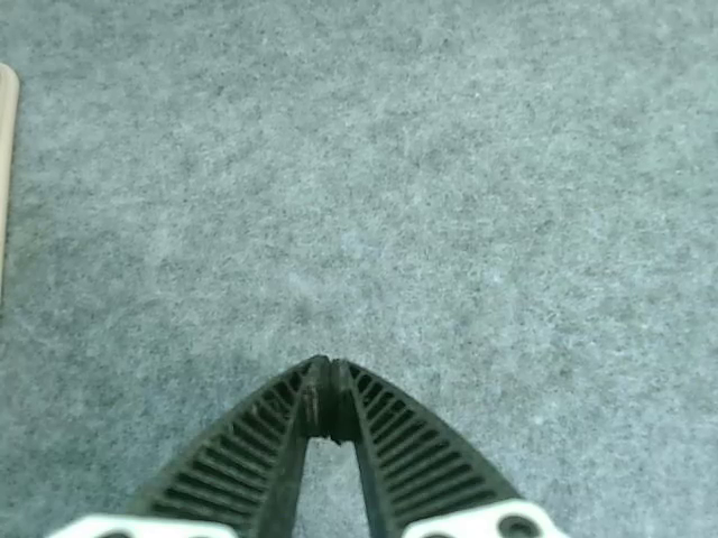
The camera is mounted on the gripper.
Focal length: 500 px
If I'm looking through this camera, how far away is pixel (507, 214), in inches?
7.6
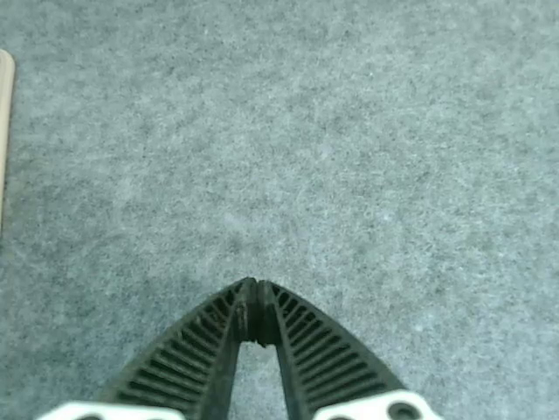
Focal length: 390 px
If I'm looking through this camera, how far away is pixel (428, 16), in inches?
9.0
